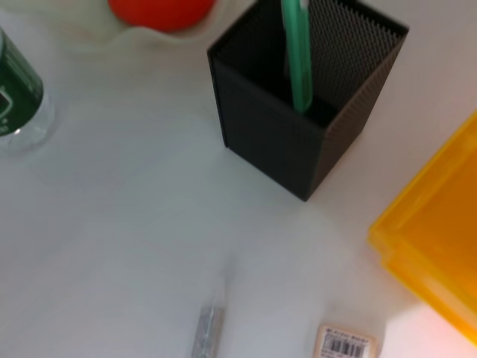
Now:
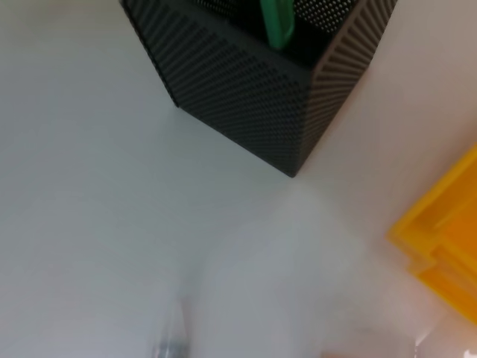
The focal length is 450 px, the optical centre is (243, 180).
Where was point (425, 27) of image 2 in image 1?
[405, 104]
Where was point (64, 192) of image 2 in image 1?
[143, 202]
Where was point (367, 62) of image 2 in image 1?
[360, 126]
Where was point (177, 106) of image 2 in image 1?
[225, 147]
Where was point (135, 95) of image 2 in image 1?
[196, 138]
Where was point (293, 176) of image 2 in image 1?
[305, 201]
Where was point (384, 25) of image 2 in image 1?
[371, 103]
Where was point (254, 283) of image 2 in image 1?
[274, 274]
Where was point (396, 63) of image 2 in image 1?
[382, 128]
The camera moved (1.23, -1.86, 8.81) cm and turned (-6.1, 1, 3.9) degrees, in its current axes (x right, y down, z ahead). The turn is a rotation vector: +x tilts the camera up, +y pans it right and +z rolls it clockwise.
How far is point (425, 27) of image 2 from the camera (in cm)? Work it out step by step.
Match in image 1: (405, 104)
Lens distortion: small
Corrected for the turn = (405, 104) rotated by (6.1, -1, -3.9) degrees = (393, 43)
Parallax in x = 393 - 425 = -32 px
Pixels from centre = 393 - 243 = 150 px
Depth = (focal length × move right - pixels from centre × move ahead) / parallax = (450 × 1.23 - 150 × 8.81) / (-32) = (553.5 - 1321.5) / (-32) = -768 / (-32) = 24.0 cm
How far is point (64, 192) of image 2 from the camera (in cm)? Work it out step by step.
Match in image 1: (143, 202)
Lens distortion: small
Corrected for the turn = (143, 202) rotated by (6.1, -1, -3.9) degrees = (135, 161)
Parallax in x = 135 - 64 = 71 px
Pixels from centre = 135 - 243 = -108 px
Depth = (focal length × move right - pixels from centre × move ahead) / parallax = (450 × 1.23 - (-108) × 8.81) / 71 = (553.5 - (-951.48)) / 71 = 1504.98 / 71 = 21.2 cm
